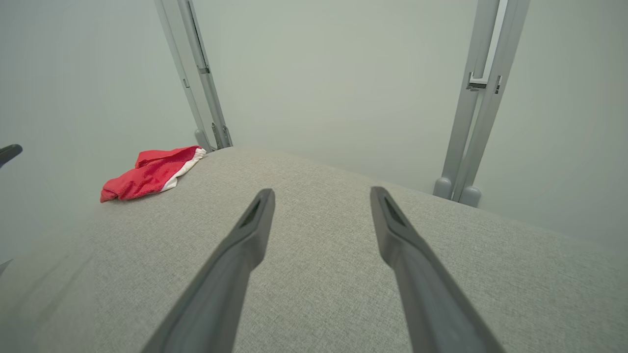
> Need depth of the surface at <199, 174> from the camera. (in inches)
19.5 inches
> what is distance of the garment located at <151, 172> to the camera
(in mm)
469 millimeters
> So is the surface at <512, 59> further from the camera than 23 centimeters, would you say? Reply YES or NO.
YES
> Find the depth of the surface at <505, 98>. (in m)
0.477 meters
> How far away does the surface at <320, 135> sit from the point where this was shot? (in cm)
82.8 centimeters
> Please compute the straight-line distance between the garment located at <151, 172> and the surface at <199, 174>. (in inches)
3.4 inches
